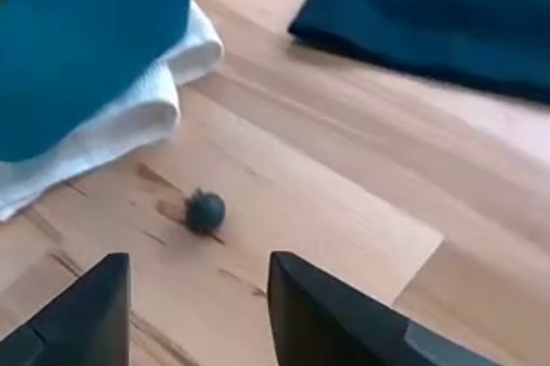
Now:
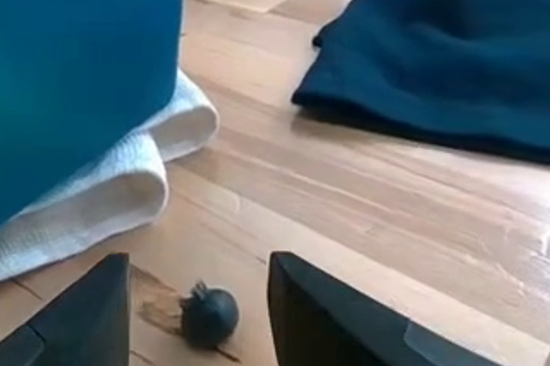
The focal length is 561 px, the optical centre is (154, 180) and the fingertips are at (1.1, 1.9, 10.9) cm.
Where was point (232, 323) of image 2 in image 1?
[220, 220]
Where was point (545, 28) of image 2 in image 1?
out of view
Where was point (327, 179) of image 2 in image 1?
[308, 102]
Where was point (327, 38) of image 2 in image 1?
out of view
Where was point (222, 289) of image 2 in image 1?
[215, 193]
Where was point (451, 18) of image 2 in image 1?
out of view
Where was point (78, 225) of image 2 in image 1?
[111, 141]
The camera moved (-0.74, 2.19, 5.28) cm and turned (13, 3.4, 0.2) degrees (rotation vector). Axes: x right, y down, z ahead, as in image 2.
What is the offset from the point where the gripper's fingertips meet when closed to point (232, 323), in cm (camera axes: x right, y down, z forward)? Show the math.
Match in image 1: (220, 220)
Lens distortion: small
With the camera's turn undone = (220, 220) rotated by (-13, -3.4, -0.2) degrees = (189, 352)
Parallax in x = 189 - 232 = -43 px
Pixels from centre = 189 - 154 = 35 px
Depth = (focal length * move right - pixels from centre * move ahead) / parallax = (561 * (-0.74) - 35 * 5.28) / (-43) = (-415.14 - 184.8) / (-43) = -599.94 / (-43) = 14.0 cm
Right of the camera = (x - centre x) * depth / focal length = (232 - 154) * 14.0 / 561 = 1.9 cm
Down from the camera = (y - centre y) * depth / focal length = (323 - 180) * 14.0 / 561 = 3.6 cm
From the fingertips = (right, down, depth) - fingertips = (1.9, 3.6, 14.0) - (1.1, 1.9, 10.9) = (0.8, 1.7, 3.1) cm
Between the fingers? no
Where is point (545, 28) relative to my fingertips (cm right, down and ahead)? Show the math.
Match in image 1: out of view, so can't triangulate
Depth ~ 23.9 cm
Right of the camera ~ 16.9 cm
Down from the camera ~ -6.6 cm
From the fingertips = (right, down, depth) - fingertips = (16.9, -6.6, 23.9) - (1.1, 1.9, 10.9) = (15.8, -8.5, 13.0) cm
Between the fingers? no
